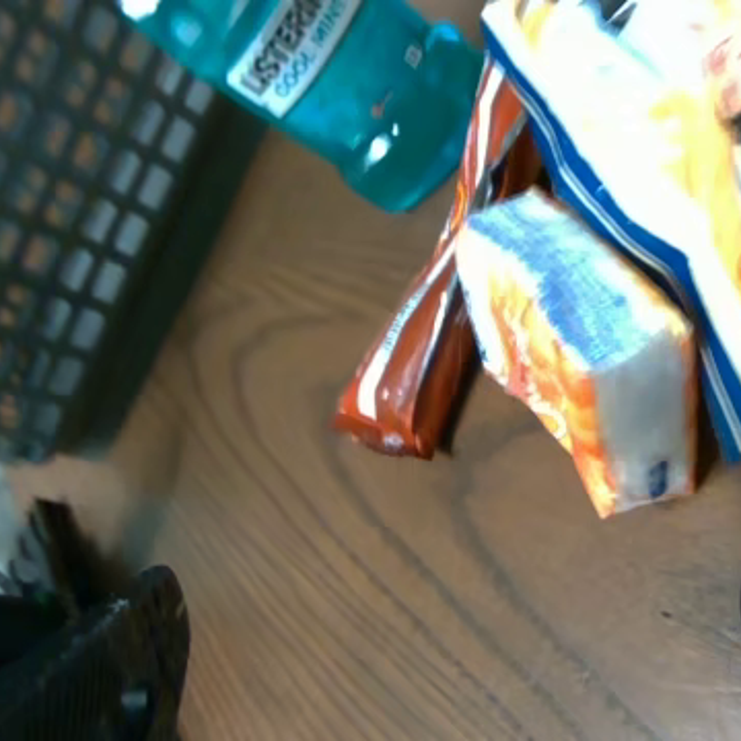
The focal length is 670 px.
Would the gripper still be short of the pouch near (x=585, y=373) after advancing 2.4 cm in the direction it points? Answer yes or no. Yes.
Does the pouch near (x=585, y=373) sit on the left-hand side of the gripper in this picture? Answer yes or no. No.
